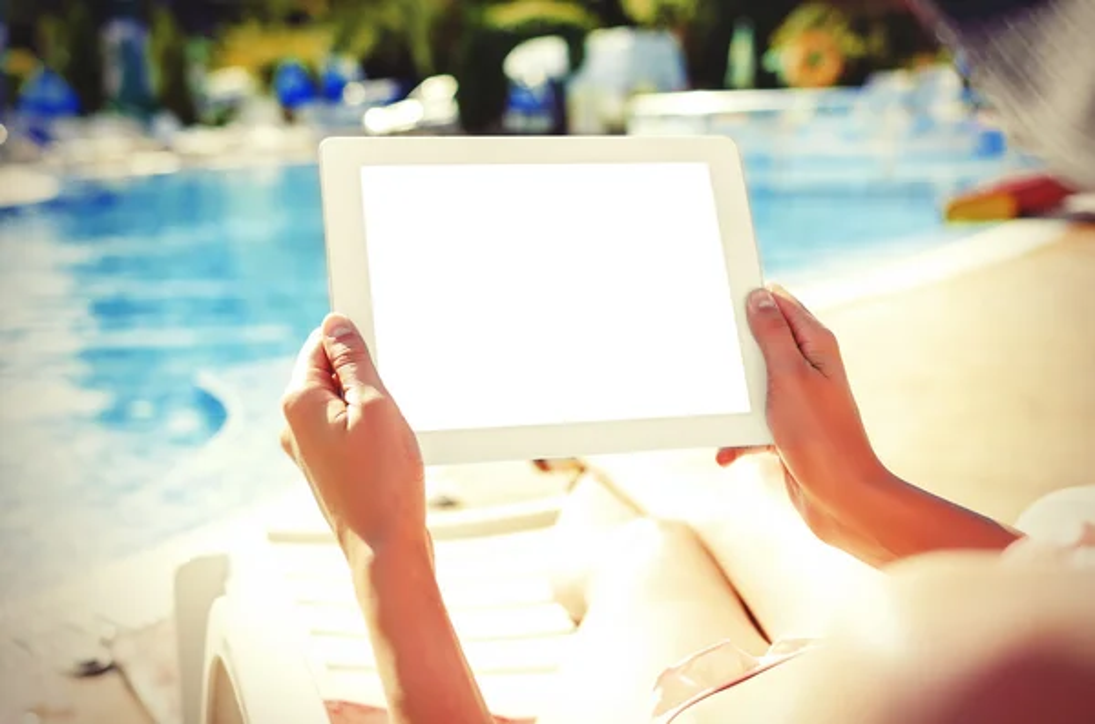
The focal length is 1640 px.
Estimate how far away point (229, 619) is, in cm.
107.0
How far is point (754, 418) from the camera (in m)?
0.924
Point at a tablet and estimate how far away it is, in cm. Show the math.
Location: (550, 290)
Edge pixels: (327, 236), (754, 341)
Size in the image = sqrt((754 - 327)^2 + (341 - 236)^2) = 440 px
Actual size ≈ 25.0 cm
Depth = focal length * actual size / size in the image = 1640 * 25.0 / 440 = 93.2 cm
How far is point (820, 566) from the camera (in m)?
1.035
